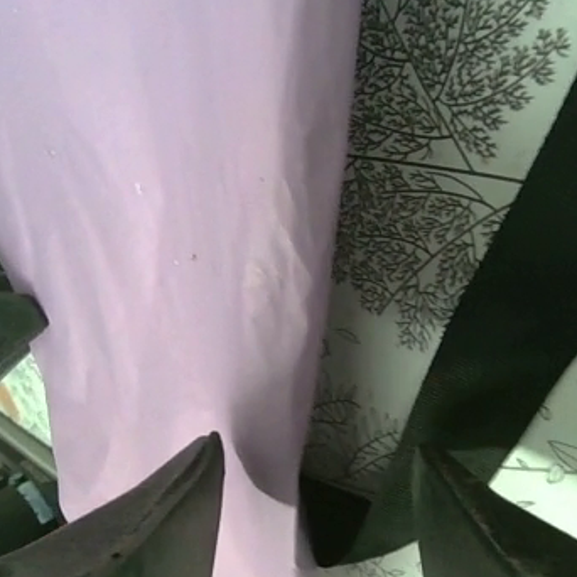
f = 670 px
Prompt: Tell me the distance from the viewpoint to the black ribbon near (574, 220).
1. 116 mm
2. 221 mm
Response: 1

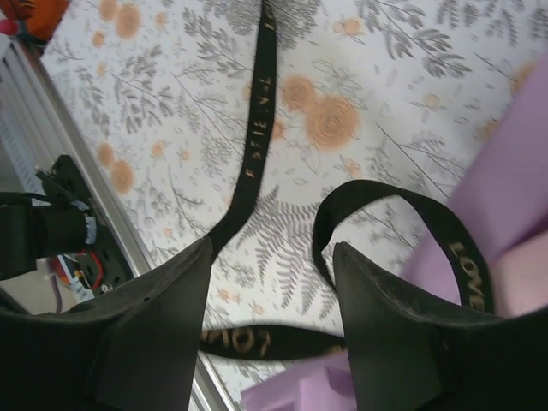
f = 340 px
Prompt: Tell me the distance from the viewpoint to the black ribbon near (259, 128).
1. 317 mm
2. 517 mm
3. 844 mm
4. 194 mm
Response: 1

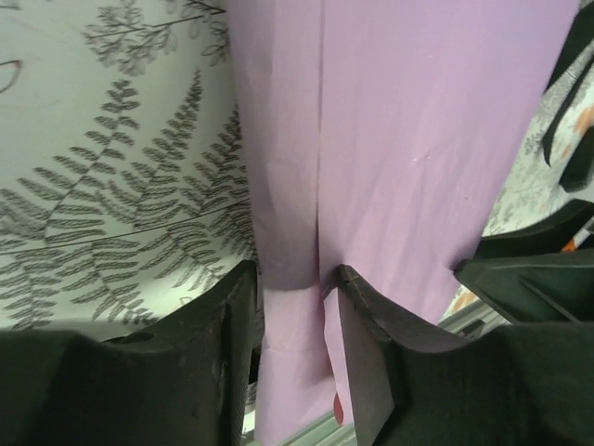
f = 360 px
Prompt: Tell me the distance from the viewpoint to the purple paper near (418, 138).
1. 546 mm
2. 320 mm
3. 931 mm
4. 187 mm
Response: 4

